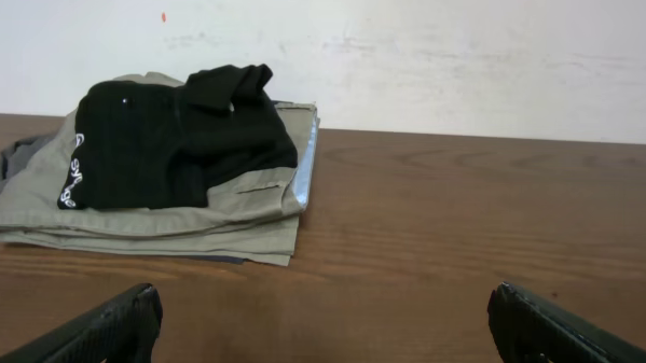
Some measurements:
1. Depth check: which is nearer the camera, the plain off-white wall near (466,49) or point (189,157)?
point (189,157)
2. Which is nearer in depth, point (366,172) or point (189,128)?
point (189,128)
3. Am I right that point (362,242) is closer to the camera than point (173,17), or not? Yes or no?
yes
